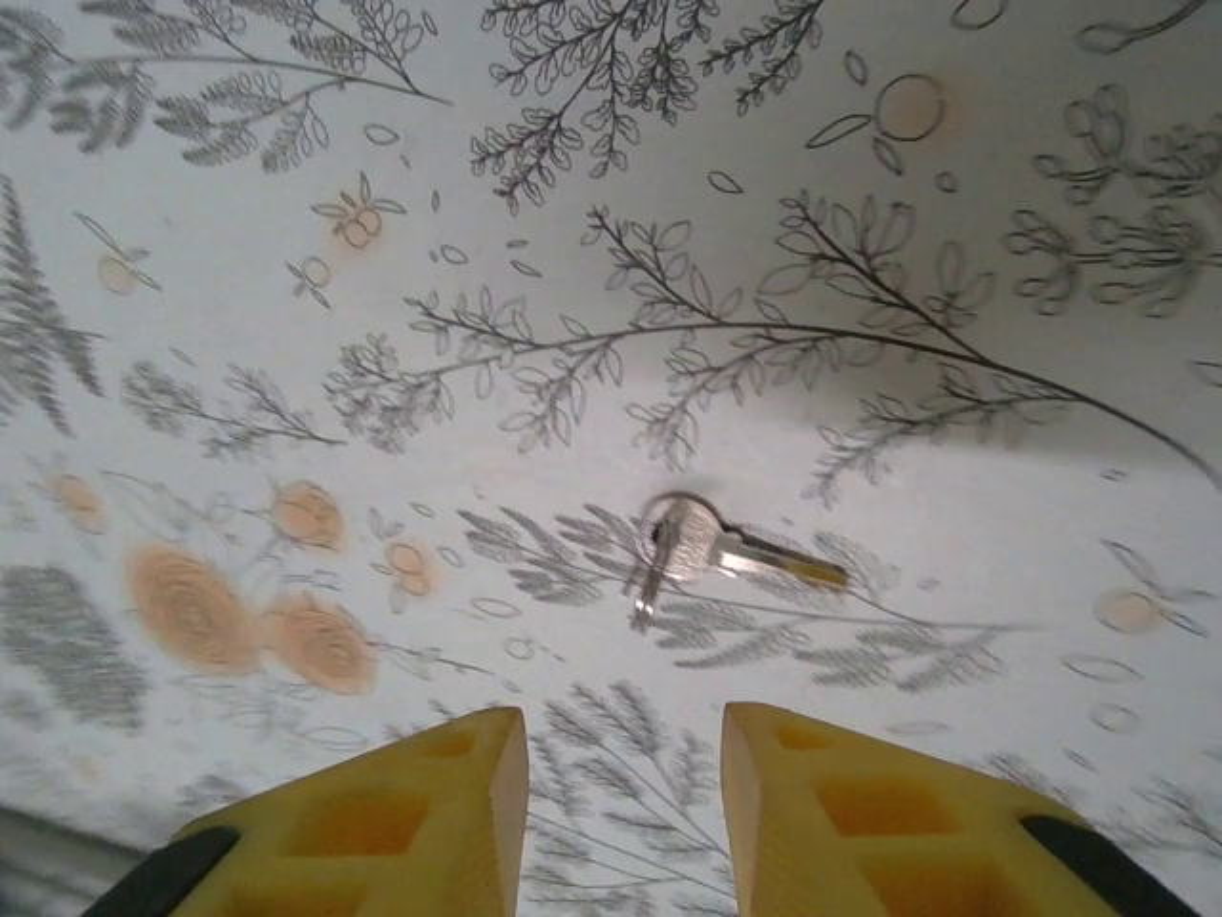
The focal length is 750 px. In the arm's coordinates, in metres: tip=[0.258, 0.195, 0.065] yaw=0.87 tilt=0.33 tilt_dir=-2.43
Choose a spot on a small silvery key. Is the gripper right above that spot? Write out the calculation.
Small silvery key: at (716, 551)
Going straight down, the gripper lands at: (713, 538)
Gap right in the image: about 0.001 m
Gap up in the image: about -0.003 m
Image right, in the arm's axes = (cos(yaw), sin(yaw)) = (cos(0.87), sin(0.87)) = (0.645, 0.764)
Image up, in the arm's axes = (-sin(yaw), cos(yaw)) = (-0.764, 0.645)
Move = gap right * image right + gap up * image up = 0.001 * (0.645, 0.764) + (-0.003) * (-0.764, 0.645) = (0.003, -0.001) m
Target = tip + move = (0.258, 0.195) + (0.003, -0.001) = (0.261, 0.194) m
Distance to move = sqrt(0.003^2 + (-0.001)^2) = 0.003 m
Lined up (within 0.02 m)? 0.003 < 0.02, so yes
